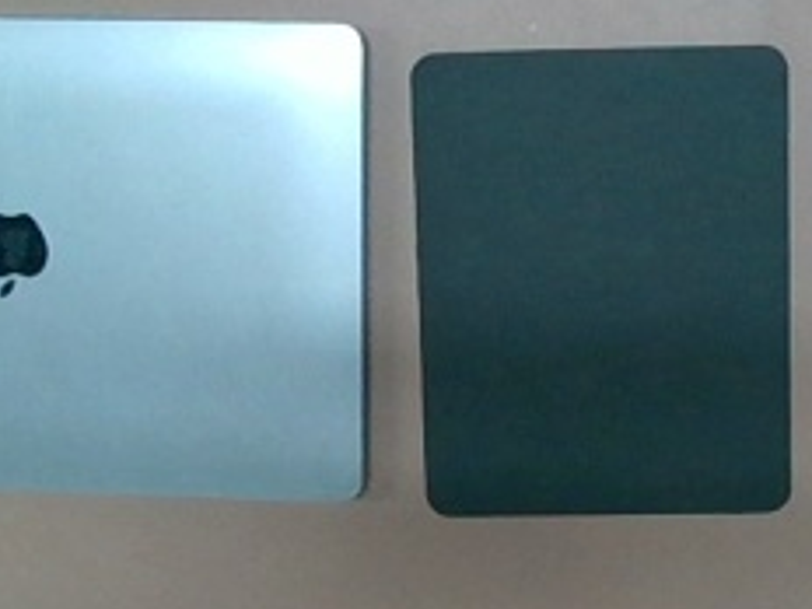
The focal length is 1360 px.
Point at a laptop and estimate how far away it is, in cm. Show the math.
Location: (22, 257)
Edges: (19, 488), (25, 19)
Size in pixels = √((25 - 19)² + (488 - 19)²) = 469 px
Actual size ≈ 21.0 cm
Depth = focal length × actual size / size in pixels = 1360 × 21.0 / 469 = 60.9 cm
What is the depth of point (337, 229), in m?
0.590
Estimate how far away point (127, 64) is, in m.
0.587
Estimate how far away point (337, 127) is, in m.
0.586
